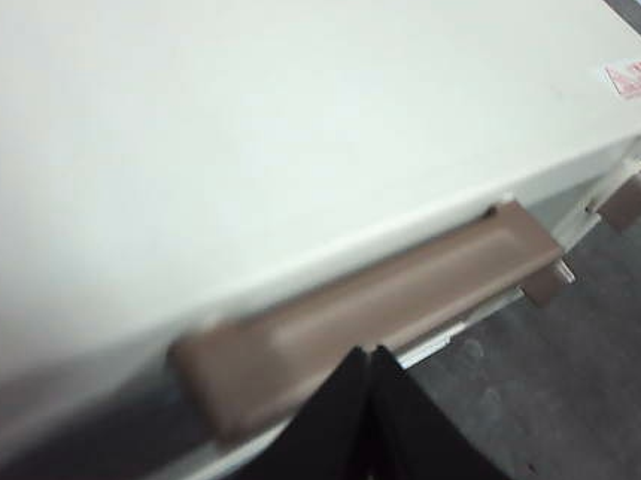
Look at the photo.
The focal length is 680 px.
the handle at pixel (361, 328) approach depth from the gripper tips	55 mm
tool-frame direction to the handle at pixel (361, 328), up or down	down
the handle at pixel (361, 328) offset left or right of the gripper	4 mm left
